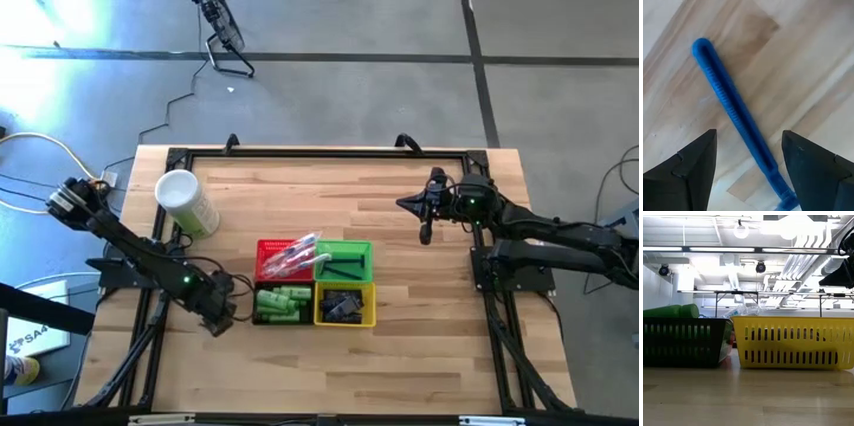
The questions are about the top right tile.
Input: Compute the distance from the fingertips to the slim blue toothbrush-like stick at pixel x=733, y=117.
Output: 1.6 cm.
